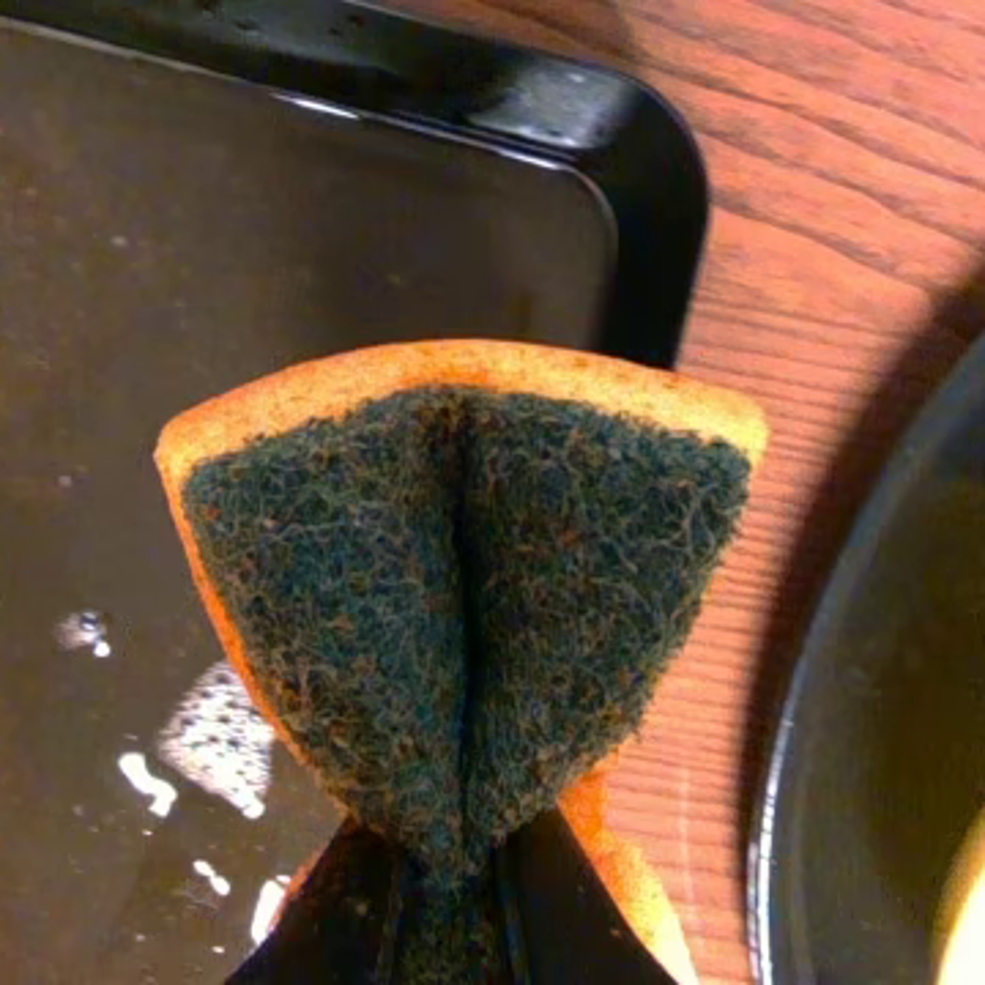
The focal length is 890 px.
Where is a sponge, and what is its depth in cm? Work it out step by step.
Location: (458, 504)
Edges: (274, 726), (749, 472)
Size in pixels = √((749 − 274)² + (726 − 472)²) = 539 px
Real size ≈ 4.8 cm
Depth = focal length × real size / size in pixels = 890 × 4.8 / 539 = 7.9 cm
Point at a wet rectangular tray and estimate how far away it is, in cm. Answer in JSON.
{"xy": [15, 217], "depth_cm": 19.0}
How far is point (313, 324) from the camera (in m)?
0.201
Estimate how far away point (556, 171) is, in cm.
20.3
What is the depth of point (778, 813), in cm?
21.8
